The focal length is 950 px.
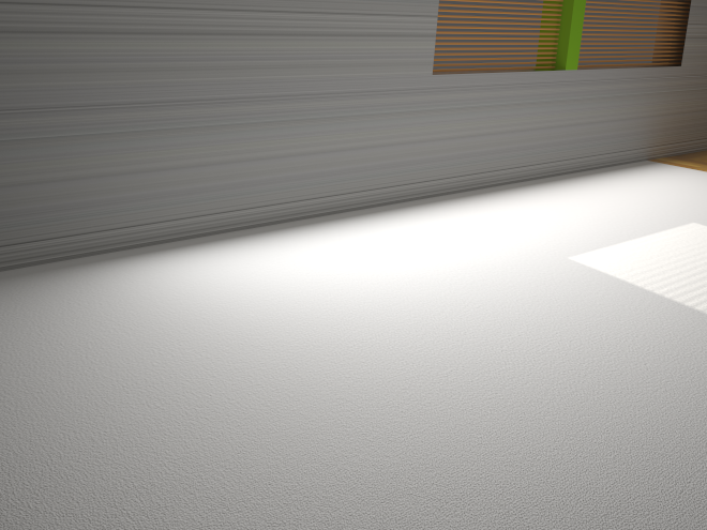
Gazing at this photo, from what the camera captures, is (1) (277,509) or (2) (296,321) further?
(2) (296,321)

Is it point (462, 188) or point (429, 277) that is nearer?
point (429, 277)

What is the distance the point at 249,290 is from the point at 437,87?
2.01m

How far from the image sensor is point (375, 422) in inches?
98.2

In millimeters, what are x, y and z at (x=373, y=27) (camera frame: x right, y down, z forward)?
(95, -1138, 4486)

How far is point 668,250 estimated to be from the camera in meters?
4.43

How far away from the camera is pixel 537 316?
11.2 ft

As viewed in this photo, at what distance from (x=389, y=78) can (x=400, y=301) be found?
1612 millimetres

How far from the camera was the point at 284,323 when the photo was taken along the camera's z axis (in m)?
3.13

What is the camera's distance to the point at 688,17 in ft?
23.7

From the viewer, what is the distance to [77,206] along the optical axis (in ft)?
11.7

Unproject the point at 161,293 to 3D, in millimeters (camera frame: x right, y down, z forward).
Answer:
(-678, 101, 3321)

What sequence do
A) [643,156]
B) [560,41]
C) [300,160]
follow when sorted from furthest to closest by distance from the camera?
[643,156] → [560,41] → [300,160]

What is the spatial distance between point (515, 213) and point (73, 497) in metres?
3.31

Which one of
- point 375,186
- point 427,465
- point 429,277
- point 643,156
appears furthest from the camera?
point 643,156

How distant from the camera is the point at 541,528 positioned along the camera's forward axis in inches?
81.8

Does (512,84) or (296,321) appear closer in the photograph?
(296,321)

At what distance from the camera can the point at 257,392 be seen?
2612 mm

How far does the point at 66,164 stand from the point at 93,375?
1159mm

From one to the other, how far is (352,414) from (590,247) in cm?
218

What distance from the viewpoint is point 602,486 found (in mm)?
2273

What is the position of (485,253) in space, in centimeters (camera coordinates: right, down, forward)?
(57, -5, 415)

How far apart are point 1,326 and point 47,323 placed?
0.14m
